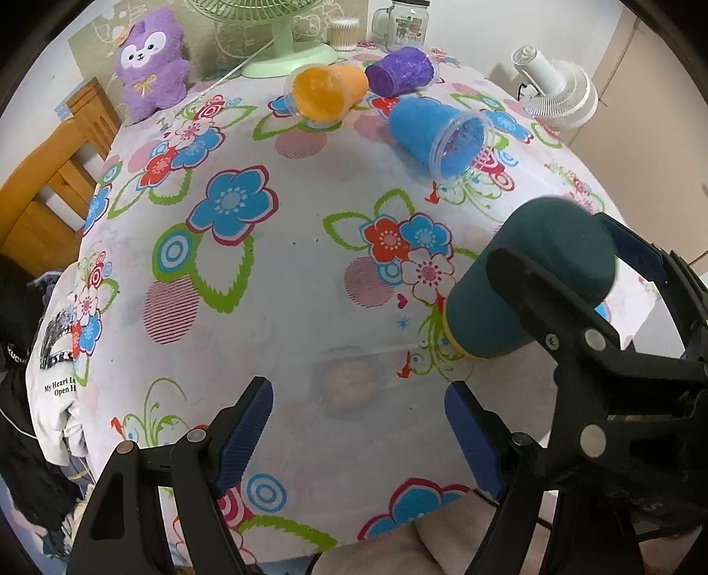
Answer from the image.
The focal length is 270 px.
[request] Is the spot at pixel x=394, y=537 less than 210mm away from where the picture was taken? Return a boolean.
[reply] true
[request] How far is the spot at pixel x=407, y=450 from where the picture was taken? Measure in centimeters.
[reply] roughly 15cm
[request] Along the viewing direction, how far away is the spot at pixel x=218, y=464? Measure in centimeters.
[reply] roughly 6cm
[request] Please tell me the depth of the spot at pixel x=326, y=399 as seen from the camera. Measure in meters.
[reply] roughly 0.16m
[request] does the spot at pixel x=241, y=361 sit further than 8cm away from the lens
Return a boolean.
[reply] true
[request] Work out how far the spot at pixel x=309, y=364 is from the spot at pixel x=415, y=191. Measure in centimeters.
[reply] roughly 17cm
